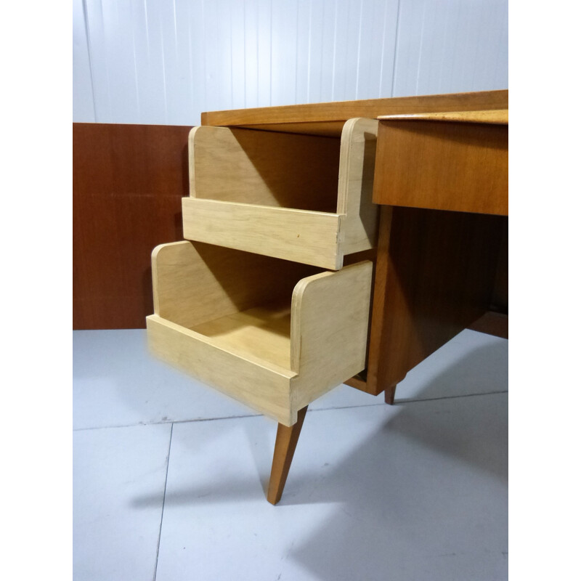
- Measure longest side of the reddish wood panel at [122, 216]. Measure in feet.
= 1.8
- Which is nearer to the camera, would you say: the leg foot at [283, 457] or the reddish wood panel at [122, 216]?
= leg foot
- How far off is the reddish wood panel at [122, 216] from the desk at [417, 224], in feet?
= 2.8
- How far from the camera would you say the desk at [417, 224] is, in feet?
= 3.8
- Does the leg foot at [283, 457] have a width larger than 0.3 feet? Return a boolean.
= False
